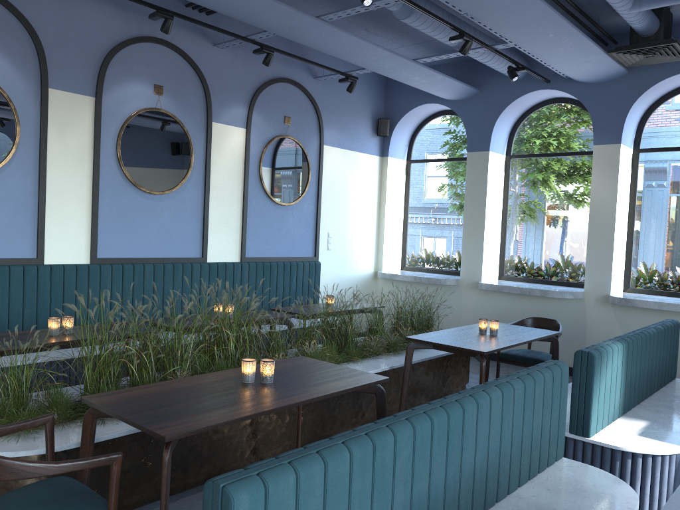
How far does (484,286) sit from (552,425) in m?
4.50

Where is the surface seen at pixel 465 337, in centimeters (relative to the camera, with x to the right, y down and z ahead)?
(102, 67, 480)

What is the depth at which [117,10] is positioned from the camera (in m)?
5.51

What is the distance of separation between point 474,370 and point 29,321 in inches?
186

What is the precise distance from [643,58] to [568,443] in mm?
4274

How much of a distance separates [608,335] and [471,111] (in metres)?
3.28

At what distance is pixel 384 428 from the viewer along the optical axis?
1.89 metres

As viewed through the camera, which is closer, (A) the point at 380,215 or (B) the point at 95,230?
(B) the point at 95,230

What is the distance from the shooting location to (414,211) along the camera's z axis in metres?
8.94

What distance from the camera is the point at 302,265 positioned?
7476 mm

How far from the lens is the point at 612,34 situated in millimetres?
6590

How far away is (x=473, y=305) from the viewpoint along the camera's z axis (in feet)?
25.4

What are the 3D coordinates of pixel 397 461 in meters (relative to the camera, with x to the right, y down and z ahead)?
(0.19, 0.66, 1.90)

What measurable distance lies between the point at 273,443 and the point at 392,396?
136 cm

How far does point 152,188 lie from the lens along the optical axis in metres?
5.89

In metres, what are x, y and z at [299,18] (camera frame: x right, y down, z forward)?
(-0.36, -2.09, 5.23)

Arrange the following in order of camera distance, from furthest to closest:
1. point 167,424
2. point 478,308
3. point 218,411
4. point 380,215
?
point 380,215 → point 478,308 → point 218,411 → point 167,424

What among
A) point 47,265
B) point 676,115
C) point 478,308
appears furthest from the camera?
point 478,308

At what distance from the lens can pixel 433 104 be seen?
27.0 ft

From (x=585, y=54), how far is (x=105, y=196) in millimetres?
4830

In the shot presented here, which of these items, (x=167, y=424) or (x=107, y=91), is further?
(x=107, y=91)

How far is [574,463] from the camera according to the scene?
2994 millimetres

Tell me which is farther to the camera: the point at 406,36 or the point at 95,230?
the point at 406,36
